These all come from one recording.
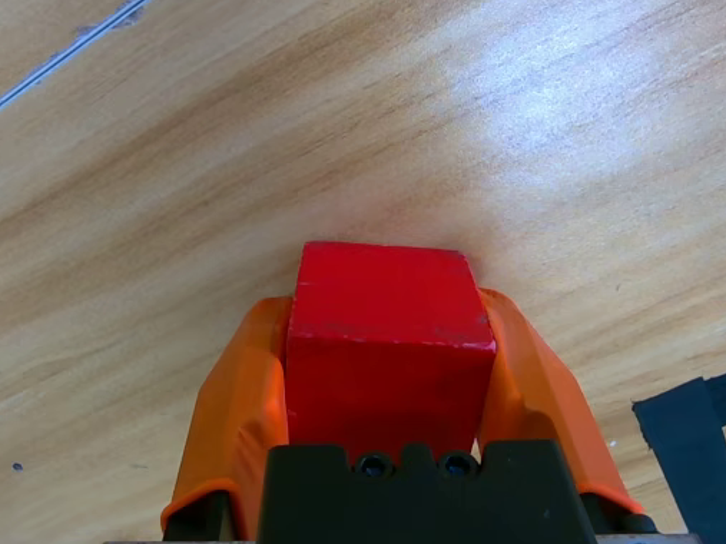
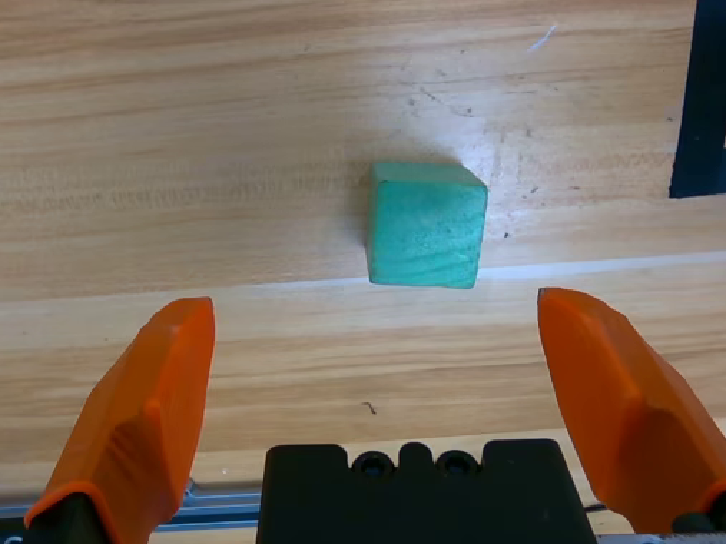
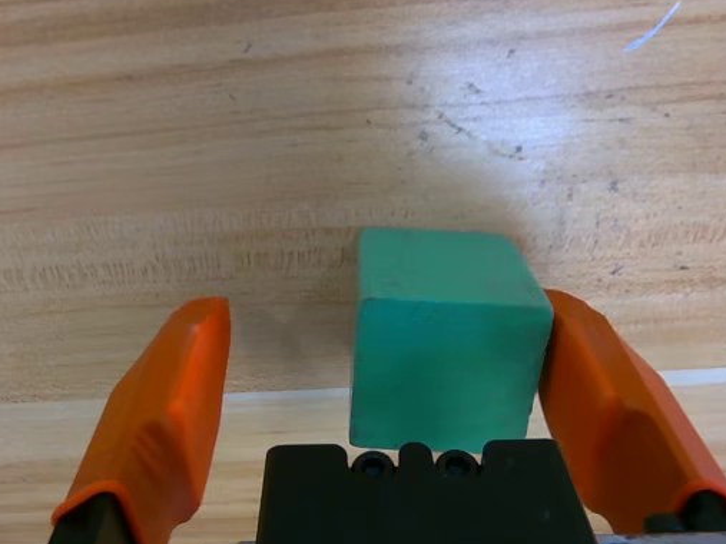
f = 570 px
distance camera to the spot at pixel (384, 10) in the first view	11.6 cm.
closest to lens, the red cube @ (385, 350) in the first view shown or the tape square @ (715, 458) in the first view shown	The red cube.
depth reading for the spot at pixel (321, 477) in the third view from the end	7.5 cm.
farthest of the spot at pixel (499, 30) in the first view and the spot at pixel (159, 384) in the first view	The spot at pixel (159, 384) in the first view.
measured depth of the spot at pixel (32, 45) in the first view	12.1 cm.
